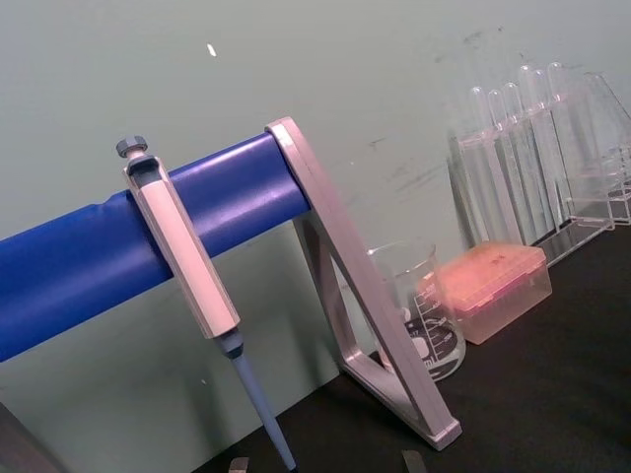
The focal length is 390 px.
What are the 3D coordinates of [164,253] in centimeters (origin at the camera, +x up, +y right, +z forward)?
(-1.5, -9.9, 25.1)

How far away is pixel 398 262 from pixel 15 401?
15.98 inches

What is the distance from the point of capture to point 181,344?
1.415 ft

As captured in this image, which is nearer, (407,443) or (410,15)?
(407,443)

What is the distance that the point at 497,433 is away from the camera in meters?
0.325

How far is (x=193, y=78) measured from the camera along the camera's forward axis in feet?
1.371

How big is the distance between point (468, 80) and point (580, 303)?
13.31 inches

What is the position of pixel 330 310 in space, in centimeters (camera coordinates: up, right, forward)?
(-8.9, 1.5, 43.3)

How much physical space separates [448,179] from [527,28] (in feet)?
0.934

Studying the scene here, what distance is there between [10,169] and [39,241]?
0.579 ft

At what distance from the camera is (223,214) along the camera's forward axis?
28.2cm

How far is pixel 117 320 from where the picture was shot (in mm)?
402

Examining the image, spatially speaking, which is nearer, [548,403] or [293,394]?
[548,403]

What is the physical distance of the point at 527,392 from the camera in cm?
35.0

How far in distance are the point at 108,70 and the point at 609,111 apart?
0.787 meters

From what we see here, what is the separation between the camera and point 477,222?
578 mm

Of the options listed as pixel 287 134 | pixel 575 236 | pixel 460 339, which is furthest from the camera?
pixel 575 236

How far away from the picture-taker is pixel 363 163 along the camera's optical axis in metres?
0.511

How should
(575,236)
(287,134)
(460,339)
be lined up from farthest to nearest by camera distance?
1. (575,236)
2. (460,339)
3. (287,134)

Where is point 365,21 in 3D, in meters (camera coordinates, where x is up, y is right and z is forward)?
(0.269, 0.062, 0.496)

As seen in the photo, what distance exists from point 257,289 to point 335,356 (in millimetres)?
138

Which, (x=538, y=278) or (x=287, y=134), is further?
(x=538, y=278)

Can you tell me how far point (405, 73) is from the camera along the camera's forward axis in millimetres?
527
